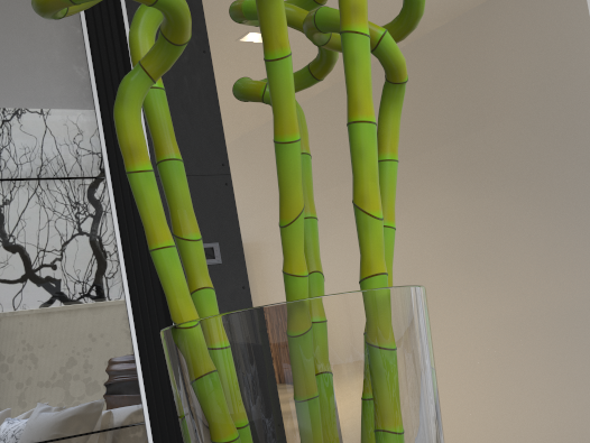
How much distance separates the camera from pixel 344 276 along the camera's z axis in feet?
24.2

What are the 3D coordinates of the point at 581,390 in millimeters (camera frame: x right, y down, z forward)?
(1651, 973, 5575)

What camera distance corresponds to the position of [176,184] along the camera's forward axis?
813 millimetres

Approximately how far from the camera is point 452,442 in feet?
21.3

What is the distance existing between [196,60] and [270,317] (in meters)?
2.90

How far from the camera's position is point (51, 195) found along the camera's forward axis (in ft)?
10.1

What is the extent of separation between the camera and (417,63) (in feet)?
21.7

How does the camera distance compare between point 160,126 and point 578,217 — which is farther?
point 578,217

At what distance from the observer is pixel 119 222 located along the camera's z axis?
3197 mm

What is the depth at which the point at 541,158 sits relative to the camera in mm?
5761

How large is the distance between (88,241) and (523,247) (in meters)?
3.43

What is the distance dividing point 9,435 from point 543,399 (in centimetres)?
377

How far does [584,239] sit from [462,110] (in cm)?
125

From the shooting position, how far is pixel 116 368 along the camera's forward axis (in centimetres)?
307

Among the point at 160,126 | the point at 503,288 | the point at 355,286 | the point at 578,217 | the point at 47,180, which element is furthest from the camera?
the point at 355,286

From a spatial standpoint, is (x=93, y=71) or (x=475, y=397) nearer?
(x=93, y=71)

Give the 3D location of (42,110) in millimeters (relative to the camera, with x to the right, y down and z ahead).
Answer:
(-763, -333, 3131)

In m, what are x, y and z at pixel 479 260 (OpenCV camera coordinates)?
(1.16, 0.25, 6.22)

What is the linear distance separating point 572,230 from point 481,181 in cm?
78

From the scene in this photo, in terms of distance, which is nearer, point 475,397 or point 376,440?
point 376,440

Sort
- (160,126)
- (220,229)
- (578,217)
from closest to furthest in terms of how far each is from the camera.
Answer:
(160,126) < (220,229) < (578,217)

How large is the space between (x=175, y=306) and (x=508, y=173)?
546 cm

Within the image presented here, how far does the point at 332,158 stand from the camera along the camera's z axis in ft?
24.4
